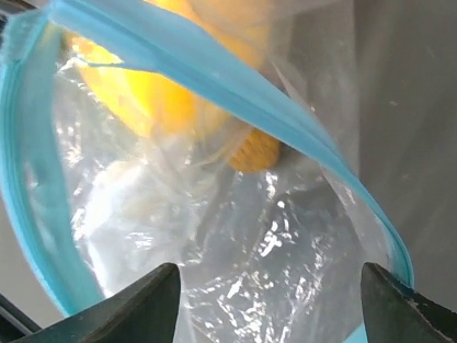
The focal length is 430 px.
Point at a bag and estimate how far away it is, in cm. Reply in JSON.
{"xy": [176, 122], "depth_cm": 13.3}
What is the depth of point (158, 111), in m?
0.13
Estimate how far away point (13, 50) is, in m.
0.11
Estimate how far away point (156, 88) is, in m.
0.13
